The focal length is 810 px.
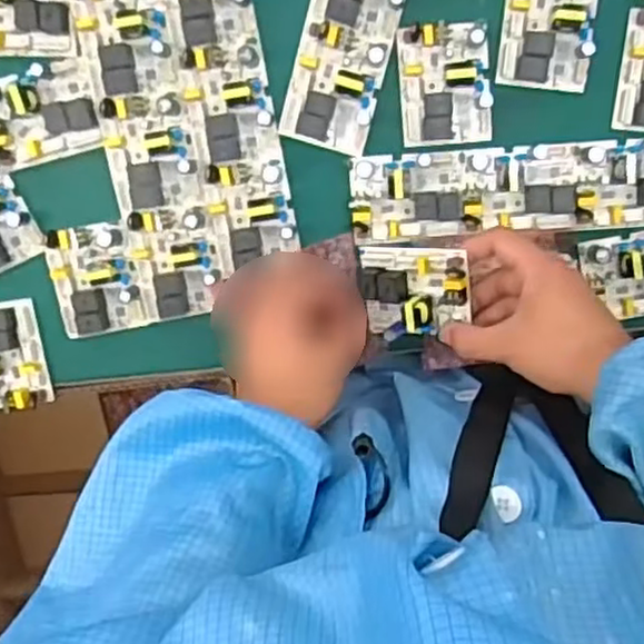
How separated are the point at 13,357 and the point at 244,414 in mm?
257

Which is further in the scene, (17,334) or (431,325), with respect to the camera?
(17,334)

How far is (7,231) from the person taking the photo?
2.034 feet

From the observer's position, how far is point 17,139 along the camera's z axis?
604 millimetres

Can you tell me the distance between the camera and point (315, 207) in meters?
0.59

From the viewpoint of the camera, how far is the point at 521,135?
0.58 meters

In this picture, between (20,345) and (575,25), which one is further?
(20,345)

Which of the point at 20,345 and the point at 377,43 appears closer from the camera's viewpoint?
the point at 377,43

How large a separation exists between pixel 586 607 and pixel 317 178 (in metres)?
0.37

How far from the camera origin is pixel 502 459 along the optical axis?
45.0cm

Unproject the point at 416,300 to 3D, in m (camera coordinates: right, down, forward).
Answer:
(0.065, -0.014, 0.545)

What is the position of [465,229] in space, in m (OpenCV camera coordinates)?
(0.105, -0.067, 0.580)

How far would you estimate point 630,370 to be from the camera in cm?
39.9

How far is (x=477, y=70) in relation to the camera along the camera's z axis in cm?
55.9

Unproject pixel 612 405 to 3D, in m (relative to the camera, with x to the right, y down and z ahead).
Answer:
(0.148, 0.043, 0.401)

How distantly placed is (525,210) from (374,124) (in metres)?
0.13

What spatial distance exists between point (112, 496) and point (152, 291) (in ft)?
0.58

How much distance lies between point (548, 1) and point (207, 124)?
0.828 ft

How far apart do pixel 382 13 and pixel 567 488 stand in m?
0.34

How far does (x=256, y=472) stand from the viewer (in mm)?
471

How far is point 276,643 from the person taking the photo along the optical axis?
1.029 ft
